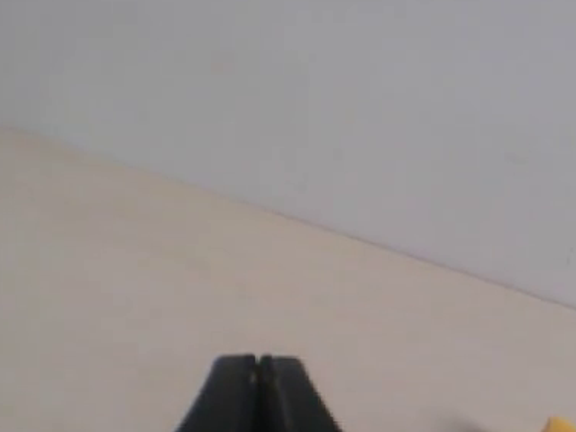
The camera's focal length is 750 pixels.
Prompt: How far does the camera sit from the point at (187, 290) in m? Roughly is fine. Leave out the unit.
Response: 0.55

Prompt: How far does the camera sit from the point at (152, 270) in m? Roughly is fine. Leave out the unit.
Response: 0.56

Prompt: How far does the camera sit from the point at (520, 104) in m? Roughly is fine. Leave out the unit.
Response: 0.65

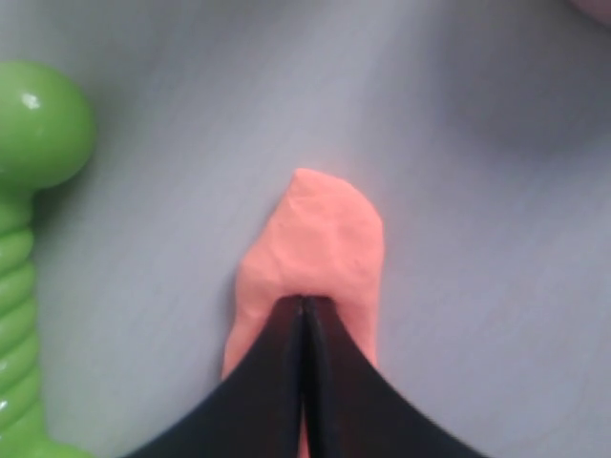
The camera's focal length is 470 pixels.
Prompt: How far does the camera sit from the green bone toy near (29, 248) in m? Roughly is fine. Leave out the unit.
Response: 0.12

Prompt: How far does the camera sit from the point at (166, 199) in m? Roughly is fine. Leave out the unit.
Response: 0.12

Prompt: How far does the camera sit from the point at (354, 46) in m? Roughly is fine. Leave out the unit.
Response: 0.11

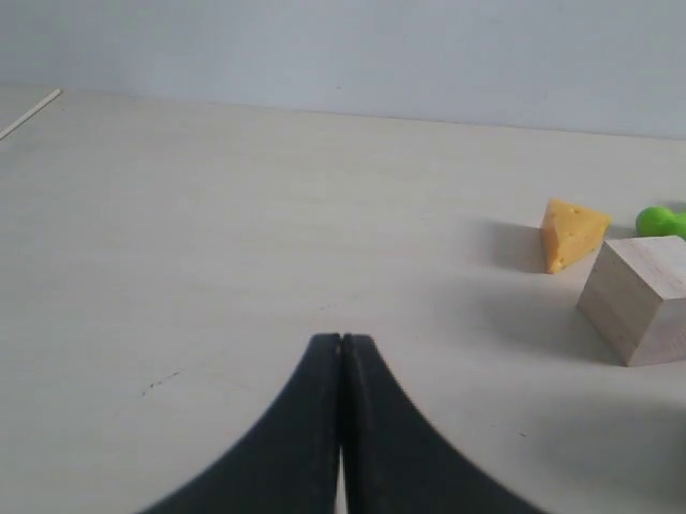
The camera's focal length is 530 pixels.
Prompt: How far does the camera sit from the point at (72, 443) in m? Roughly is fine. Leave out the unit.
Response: 0.28

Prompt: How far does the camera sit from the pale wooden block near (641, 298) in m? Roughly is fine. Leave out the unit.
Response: 0.33

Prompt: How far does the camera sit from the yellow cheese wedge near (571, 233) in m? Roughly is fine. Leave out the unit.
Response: 0.41

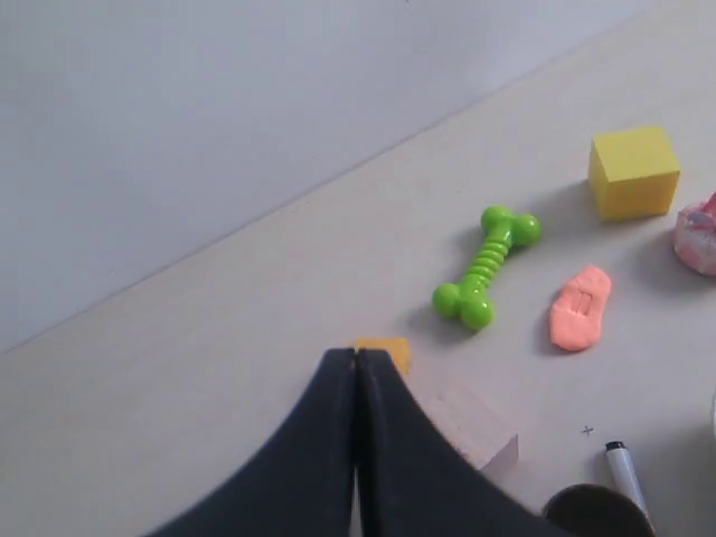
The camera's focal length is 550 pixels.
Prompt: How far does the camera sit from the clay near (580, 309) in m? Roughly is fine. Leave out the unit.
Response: 0.48

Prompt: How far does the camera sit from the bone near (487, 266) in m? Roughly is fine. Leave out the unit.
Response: 0.52

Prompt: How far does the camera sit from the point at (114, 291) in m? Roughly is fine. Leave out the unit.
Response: 0.64

